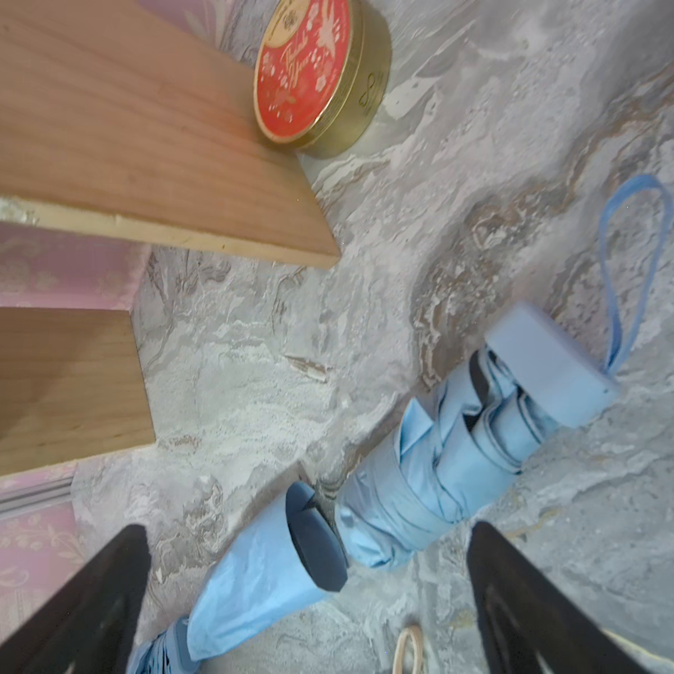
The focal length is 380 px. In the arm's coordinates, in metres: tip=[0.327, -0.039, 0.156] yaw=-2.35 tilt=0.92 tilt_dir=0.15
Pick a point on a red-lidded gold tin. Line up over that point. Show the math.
Red-lidded gold tin: at (324, 50)
Where the gripper would land: (472, 461)
Error right in the image ≈ -0.088 m
Error up in the image ≈ 0.217 m
Image right, in the arm's axes = (cos(yaw), sin(yaw)) = (cos(-2.35), sin(-2.35)) = (-0.703, -0.711)
Image up, in the arm's axes = (-sin(yaw), cos(yaw)) = (0.711, -0.703)
Move = error right × image right + error up × image up = -0.088 × (-0.703, -0.711) + 0.217 × (0.711, -0.703) = (0.216, -0.090) m
New position = tip + move = (0.327, -0.039) + (0.216, -0.090) = (0.543, -0.129) m
Length of the move = √(0.216² + (-0.090)²) = 0.234 m
Lined up already (within 0.02 m)? 0.234 ≥ 0.02, so no
